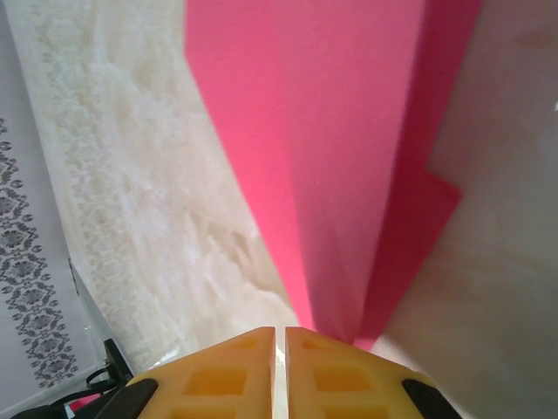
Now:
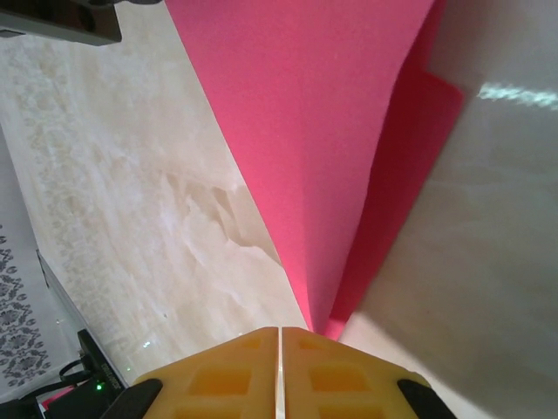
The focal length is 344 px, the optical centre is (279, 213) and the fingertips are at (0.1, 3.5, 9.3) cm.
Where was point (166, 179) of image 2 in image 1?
[190, 217]
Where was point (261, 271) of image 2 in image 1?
[276, 314]
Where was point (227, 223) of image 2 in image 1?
[246, 267]
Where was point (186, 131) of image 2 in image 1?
[209, 177]
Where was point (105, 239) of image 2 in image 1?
[132, 261]
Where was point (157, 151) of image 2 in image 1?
[182, 190]
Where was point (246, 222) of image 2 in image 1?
[263, 268]
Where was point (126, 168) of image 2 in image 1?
[153, 201]
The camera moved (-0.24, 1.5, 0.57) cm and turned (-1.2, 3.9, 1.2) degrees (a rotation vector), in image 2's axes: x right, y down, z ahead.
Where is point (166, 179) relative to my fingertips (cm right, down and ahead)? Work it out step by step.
In image 1: (190, 217)
Lens distortion: small
With the camera's turn undone = (190, 217) rotated by (1.2, -3.9, -1.2) degrees = (165, 212)
Parallax in y = 212 − 179 = 33 px
Pixels from centre = 212 − 213 = -1 px
Depth = (focal length × move down − pixels from centre × move ahead) / parallax = (344 × 1.5 − (-1) × 0.57) / 33 = (516 − (-0.57)) / 33 = 516.57 / 33 = 15.7 cm
Right of the camera = (x − centre x) × depth / focal length = (166 − 279) × 15.7 / 344 = -5.2 cm
Down from the camera = (y − centre y) × depth / focal length = (179 − 213) × 15.7 / 344 = -1.6 cm
Offset = (right, down, depth) − fingertips = (-5.2, -1.6, 15.7) − (0.1, 3.5, 9.3) = (-5.3, -5.1, 6.4) cm
Between the fingers? no
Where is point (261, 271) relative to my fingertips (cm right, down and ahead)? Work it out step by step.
In image 1: (276, 314)
Lens distortion: small
With the camera's turn undone = (276, 314) rotated by (1.2, -3.9, -1.2) degrees = (255, 307)
Parallax in y = 307 − 271 = 36 px
Pixels from centre = 307 − 213 = 94 px
Depth = (focal length × move down − pixels from centre × move ahead) / parallax = (344 × 1.5 − 94 × 0.57) / 36 = (516 − 53.58) / 36 = 462.42 / 36 = 12.8 cm
Right of the camera = (x − centre x) × depth / focal length = (261 − 279) × 12.8 / 344 = -0.7 cm
Down from the camera = (y − centre y) × depth / focal length = (271 − 213) × 12.8 / 344 = 2.2 cm
Offset = (right, down, depth) − fingertips = (-0.7, 2.2, 12.8) − (0.1, 3.5, 9.3) = (-0.8, -1.3, 3.5) cm
Between the fingers? no
